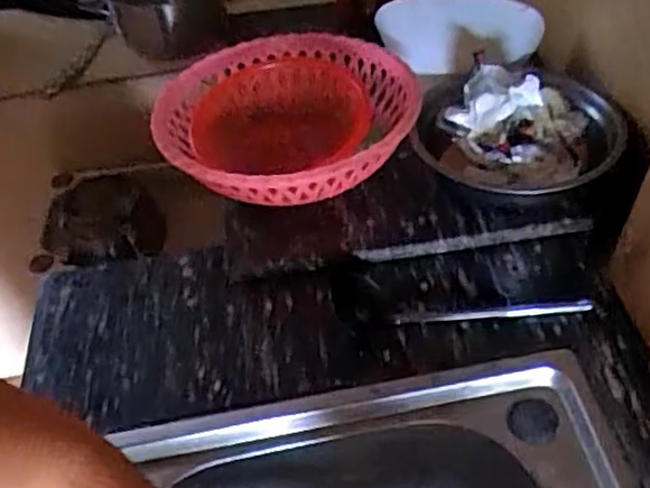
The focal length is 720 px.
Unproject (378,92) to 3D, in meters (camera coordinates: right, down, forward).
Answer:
(0.057, -0.161, 0.755)

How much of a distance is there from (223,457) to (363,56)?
41.4 centimetres

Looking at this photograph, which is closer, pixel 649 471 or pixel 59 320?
pixel 649 471

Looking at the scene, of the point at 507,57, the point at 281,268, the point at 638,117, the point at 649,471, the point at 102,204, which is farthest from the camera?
the point at 102,204

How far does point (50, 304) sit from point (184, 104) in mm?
237

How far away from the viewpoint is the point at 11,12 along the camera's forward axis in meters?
1.06

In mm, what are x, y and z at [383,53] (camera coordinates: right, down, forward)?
(61, -197, 733)

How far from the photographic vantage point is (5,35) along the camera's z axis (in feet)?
3.46

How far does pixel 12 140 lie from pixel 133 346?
0.54m

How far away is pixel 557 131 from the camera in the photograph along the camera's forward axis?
0.68 metres

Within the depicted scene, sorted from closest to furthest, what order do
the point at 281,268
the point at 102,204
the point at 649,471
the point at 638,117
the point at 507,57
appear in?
the point at 649,471 < the point at 638,117 < the point at 281,268 < the point at 507,57 < the point at 102,204

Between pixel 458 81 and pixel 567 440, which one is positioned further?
pixel 458 81

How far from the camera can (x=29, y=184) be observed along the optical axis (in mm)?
1055

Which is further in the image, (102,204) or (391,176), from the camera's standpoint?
(102,204)

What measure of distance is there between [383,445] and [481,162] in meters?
0.27

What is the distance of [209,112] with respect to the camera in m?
0.78

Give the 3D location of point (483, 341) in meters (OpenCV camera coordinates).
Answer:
(0.136, 0.083, 0.619)

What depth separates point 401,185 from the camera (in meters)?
0.68

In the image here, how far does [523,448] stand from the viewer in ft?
1.80

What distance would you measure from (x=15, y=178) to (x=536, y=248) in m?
0.76

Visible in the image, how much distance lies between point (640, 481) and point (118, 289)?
0.47m

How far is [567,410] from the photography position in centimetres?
56.5

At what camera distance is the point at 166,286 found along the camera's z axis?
680 mm
